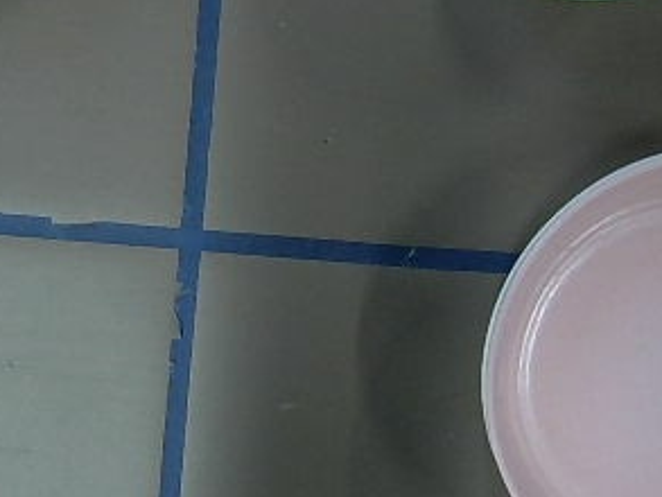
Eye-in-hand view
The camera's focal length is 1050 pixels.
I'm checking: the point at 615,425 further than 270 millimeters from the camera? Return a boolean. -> true
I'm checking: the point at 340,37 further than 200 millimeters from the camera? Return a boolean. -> true
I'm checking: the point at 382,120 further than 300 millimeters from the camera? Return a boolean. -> true
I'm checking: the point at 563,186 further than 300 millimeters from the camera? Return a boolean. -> true
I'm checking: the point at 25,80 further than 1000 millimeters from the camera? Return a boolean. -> false
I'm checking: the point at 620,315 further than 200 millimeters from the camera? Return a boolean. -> true
